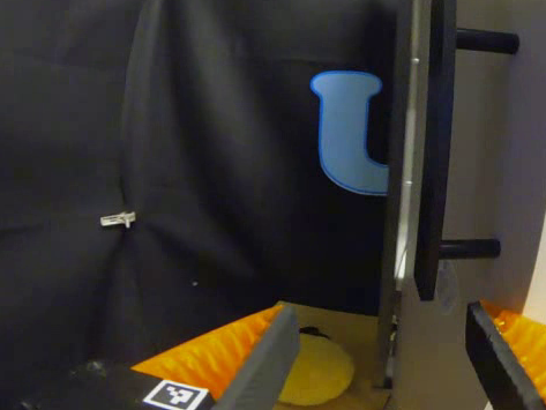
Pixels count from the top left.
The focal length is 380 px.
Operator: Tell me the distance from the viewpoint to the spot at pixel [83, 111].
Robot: 75.2 cm.
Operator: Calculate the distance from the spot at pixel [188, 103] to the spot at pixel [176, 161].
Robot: 16.9 cm.
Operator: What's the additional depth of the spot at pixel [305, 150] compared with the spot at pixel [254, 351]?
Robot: 75.5 cm.
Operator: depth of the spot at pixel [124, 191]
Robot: 90.3 cm.
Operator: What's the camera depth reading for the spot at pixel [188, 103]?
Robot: 90.1 cm.
